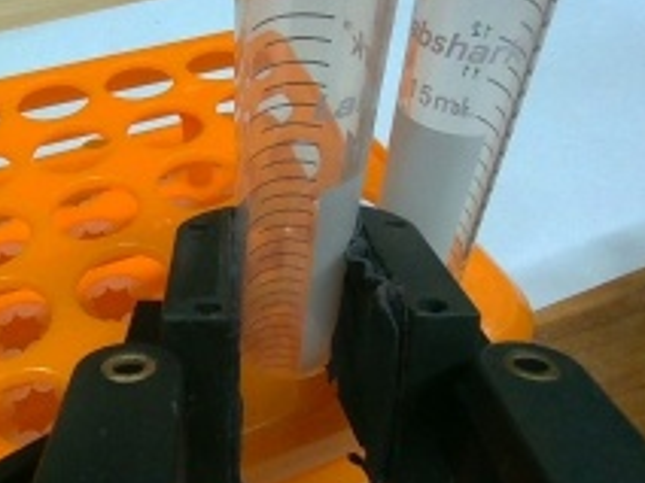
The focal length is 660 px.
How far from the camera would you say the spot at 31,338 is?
112 mm.
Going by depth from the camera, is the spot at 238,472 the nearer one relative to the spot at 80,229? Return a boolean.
True
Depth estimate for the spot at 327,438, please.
92 mm.
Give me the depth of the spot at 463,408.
77 mm.
